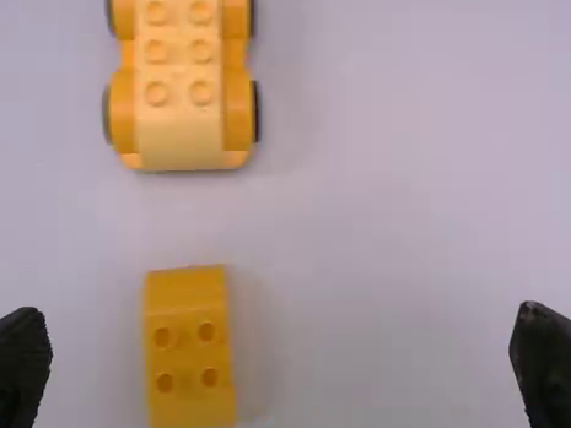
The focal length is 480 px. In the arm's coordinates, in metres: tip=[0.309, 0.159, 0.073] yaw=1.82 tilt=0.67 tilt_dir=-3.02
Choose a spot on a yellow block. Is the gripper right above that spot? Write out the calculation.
Yellow block: at (190, 390)
Going straight down, the gripper lands at: (252, 293)
Offset right in the image ≈ -0.024 m
Offset up in the image ≈ -0.033 m
Image right, in the arm's axes = (cos(yaw), sin(yaw)) = (cos(1.82), sin(1.82)) = (-0.247, 0.969)
Image up, in the arm's axes = (-sin(yaw), cos(yaw)) = (-0.969, -0.247)
Move = offset right * image right + offset up * image up = -0.024 * (-0.247, 0.969) + (-0.033) * (-0.969, -0.247) = (0.038, -0.015) m
Target = tip + move = (0.309, 0.159) + (0.038, -0.015) = (0.347, 0.144) m
Distance to move = sqrt(0.038^2 + (-0.015)^2) = 0.041 m
Lined up (within 0.02 m)? 0.041 >= 0.02, so no
